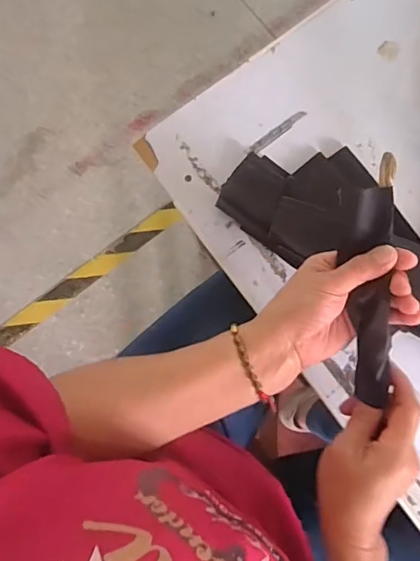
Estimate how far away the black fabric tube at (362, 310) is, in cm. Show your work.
Edges: (366, 189), (363, 404)
True size ≈ 17.8 cm
Size in the image = √((366 − 363)² + (404 − 189)²) = 215 px
Focal length ≈ 490 px
Depth = focal length × true size / size in the image = 490 × 17.8 / 215 = 40.6 cm
